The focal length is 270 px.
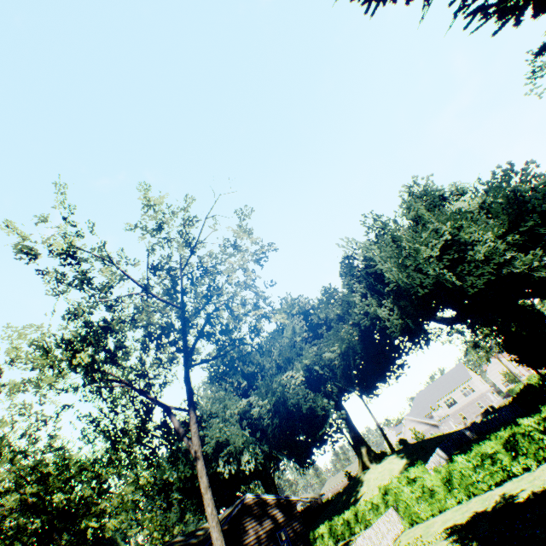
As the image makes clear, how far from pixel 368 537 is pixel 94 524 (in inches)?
1169

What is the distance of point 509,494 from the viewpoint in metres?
13.6

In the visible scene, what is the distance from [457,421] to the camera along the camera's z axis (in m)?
65.9

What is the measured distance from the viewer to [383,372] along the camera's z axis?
138ft

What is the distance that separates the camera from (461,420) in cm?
6538

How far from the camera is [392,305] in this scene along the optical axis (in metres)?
30.0

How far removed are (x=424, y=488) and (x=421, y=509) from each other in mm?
1236

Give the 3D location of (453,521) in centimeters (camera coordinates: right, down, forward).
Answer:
(971, 1338, 1469)

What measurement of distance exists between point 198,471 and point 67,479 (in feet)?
114

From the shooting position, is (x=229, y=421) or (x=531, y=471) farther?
(x=229, y=421)

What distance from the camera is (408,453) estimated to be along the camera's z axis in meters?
38.0

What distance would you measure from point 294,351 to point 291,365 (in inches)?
219

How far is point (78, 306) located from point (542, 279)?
110ft

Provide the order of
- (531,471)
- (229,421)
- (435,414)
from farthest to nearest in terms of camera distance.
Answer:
(435,414)
(229,421)
(531,471)

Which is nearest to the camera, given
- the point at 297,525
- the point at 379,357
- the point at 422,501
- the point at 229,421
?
the point at 422,501

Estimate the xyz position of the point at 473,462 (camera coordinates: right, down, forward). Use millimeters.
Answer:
(12057, 11440, 16453)

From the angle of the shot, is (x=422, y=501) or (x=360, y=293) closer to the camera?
(x=422, y=501)

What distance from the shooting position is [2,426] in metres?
12.7

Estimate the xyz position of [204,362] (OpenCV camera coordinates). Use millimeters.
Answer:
(-4548, 5904, 18078)

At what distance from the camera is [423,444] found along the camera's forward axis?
38625 mm

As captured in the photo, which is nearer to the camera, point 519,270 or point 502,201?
point 519,270

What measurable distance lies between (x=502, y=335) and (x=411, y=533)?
4394cm

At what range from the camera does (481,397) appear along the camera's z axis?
209 feet
